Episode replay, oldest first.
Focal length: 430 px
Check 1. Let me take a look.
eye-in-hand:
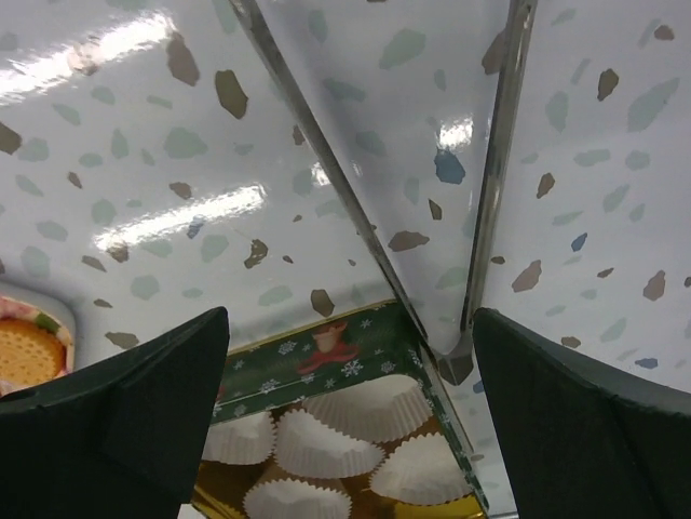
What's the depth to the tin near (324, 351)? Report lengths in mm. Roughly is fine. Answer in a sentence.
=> I'd estimate 228 millimetres.
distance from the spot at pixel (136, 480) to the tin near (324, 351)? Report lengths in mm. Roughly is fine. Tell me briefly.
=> Roughly 144 millimetres.
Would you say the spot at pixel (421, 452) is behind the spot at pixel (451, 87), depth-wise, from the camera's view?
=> yes
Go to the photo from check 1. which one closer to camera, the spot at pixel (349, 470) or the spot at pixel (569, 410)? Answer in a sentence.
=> The spot at pixel (569, 410) is nearer.
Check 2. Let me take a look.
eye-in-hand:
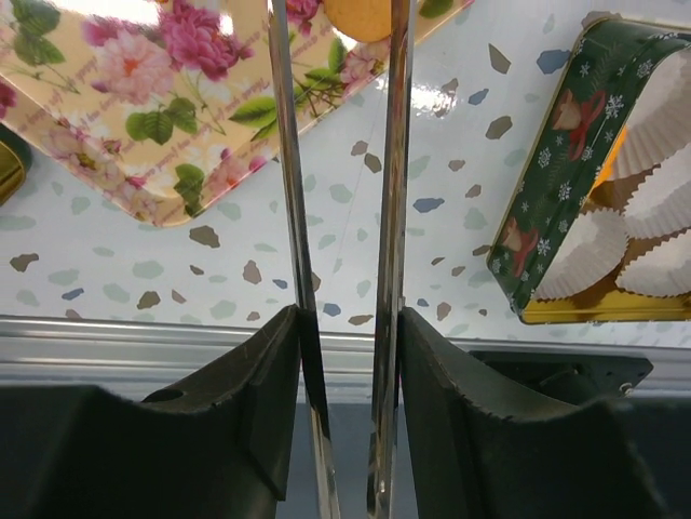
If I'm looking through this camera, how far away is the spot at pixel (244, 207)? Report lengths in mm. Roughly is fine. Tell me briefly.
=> 252 millimetres from the camera.
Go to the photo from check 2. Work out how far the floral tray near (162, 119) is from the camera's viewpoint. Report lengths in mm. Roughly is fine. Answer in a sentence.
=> That's 210 millimetres.
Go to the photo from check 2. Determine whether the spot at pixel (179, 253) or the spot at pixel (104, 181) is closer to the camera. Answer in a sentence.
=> That would be the spot at pixel (104, 181).
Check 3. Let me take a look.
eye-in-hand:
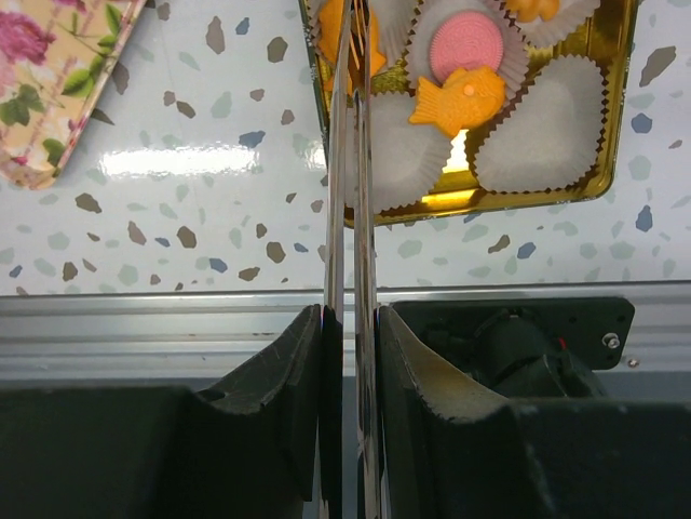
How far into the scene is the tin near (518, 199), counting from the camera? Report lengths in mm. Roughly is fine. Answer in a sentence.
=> That's 282 millimetres.
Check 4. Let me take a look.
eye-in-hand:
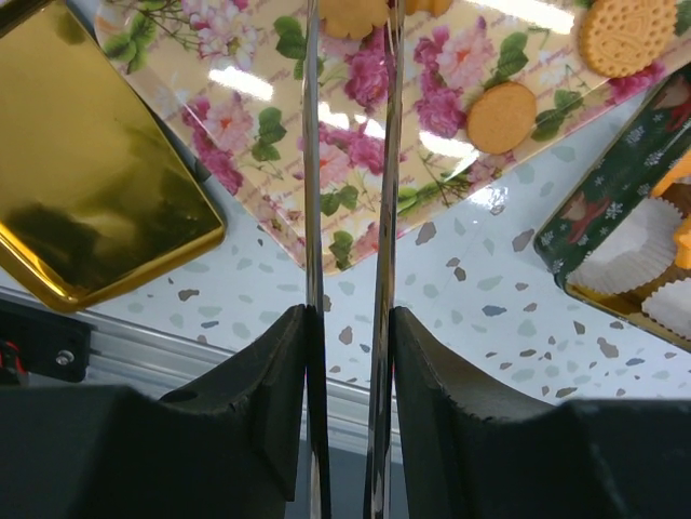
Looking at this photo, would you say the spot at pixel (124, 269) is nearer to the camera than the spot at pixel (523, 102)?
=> no
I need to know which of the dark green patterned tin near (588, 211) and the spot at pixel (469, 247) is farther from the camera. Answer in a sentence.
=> That's the spot at pixel (469, 247).
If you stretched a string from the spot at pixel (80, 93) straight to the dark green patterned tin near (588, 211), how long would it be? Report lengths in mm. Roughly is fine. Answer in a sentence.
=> That's roughly 328 millimetres.
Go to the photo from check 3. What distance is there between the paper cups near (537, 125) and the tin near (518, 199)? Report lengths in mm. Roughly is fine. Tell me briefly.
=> ~51 millimetres
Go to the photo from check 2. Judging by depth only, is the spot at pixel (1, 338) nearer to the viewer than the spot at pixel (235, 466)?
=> no
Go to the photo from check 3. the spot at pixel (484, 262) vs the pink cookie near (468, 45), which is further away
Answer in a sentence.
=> The spot at pixel (484, 262) is deeper.
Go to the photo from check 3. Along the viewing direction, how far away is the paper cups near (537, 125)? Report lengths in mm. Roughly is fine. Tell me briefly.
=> About 283 millimetres.
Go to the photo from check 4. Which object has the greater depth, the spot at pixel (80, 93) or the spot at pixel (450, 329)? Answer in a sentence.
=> The spot at pixel (450, 329) is more distant.
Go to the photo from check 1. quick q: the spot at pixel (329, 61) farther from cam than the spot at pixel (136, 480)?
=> yes
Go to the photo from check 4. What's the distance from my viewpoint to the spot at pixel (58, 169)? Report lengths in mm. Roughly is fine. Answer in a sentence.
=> The spot at pixel (58, 169) sits about 288 millimetres away.
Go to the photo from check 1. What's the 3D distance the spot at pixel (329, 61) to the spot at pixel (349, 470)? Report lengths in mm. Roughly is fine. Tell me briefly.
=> 255 millimetres or so.
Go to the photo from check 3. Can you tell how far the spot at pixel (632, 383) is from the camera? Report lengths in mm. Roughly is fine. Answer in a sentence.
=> It's roughly 381 millimetres from the lens.
